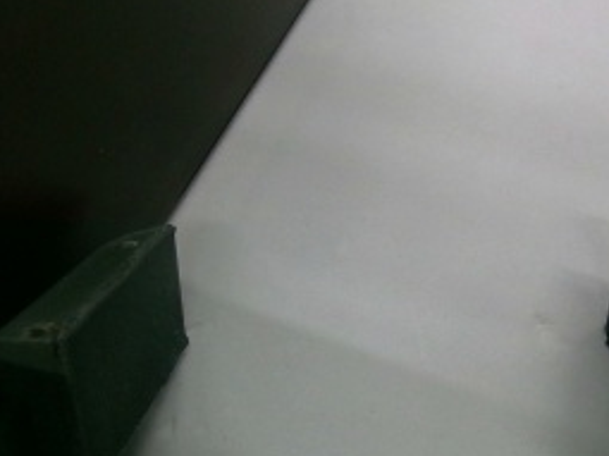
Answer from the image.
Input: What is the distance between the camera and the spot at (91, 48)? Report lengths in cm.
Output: It's roughly 11.4 cm from the lens.
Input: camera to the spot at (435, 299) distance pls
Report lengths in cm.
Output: That's 13.7 cm.
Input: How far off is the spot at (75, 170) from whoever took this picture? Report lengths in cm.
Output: 12.1 cm from the camera.
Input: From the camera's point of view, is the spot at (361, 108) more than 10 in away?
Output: no
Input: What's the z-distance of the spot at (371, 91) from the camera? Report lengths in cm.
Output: About 17.2 cm.
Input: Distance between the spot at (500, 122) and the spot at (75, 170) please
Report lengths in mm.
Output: Around 121 mm.
